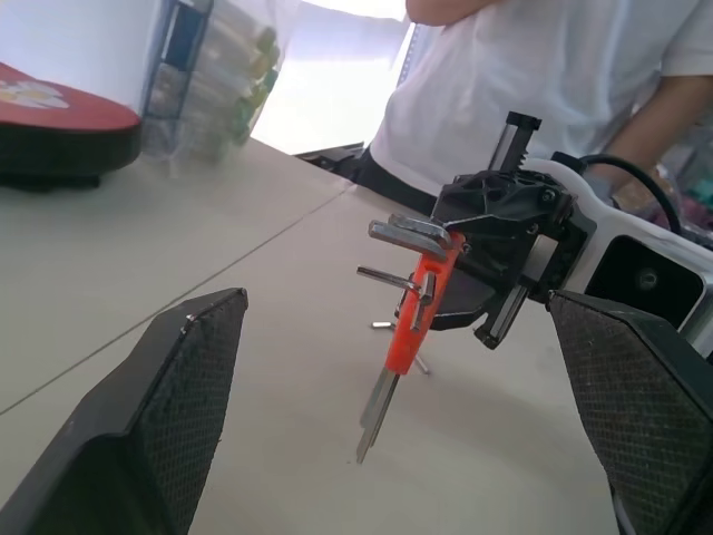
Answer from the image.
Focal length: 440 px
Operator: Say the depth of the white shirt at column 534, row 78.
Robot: That's 0.667 meters.
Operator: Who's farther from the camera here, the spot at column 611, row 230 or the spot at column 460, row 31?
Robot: It's the spot at column 460, row 31.
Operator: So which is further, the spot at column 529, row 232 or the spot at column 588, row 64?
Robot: Farther: the spot at column 588, row 64
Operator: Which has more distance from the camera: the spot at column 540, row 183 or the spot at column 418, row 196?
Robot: Farther: the spot at column 418, row 196
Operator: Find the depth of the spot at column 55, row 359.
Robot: It's about 0.267 meters away.
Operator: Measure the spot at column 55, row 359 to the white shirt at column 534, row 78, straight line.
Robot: About 0.700 meters.
